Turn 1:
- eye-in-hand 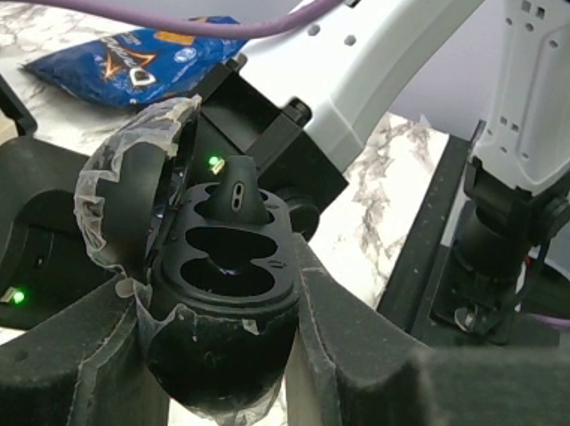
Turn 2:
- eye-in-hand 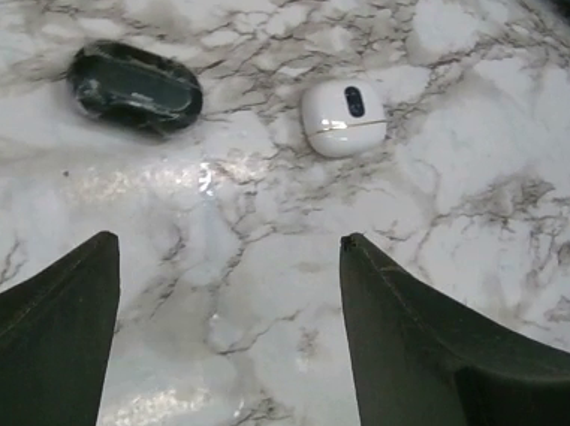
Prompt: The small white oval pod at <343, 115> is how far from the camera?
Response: ~13.3 in

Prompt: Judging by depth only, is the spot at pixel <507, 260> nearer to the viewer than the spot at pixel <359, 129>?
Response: nope

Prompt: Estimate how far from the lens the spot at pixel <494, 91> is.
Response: ~17.3 in

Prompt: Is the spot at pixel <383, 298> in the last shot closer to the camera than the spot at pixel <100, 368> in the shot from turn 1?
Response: nope

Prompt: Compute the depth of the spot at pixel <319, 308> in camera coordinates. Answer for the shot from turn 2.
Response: ~13.4 in

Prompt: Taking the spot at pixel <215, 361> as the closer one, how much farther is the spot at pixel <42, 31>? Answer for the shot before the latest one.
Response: ~29.0 in

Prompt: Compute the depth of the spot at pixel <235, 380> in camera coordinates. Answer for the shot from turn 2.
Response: ~12.2 in

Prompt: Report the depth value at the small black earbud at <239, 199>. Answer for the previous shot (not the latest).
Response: ~4.6 in

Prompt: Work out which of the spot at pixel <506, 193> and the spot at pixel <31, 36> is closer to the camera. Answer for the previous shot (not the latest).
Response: the spot at pixel <506, 193>

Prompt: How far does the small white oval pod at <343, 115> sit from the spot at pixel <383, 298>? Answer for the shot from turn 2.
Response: ~9.6 in

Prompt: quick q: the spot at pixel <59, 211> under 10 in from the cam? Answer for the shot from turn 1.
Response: yep

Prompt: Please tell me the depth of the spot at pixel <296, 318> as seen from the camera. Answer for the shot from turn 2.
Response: ~13.1 in

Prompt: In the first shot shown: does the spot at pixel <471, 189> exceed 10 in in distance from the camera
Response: yep

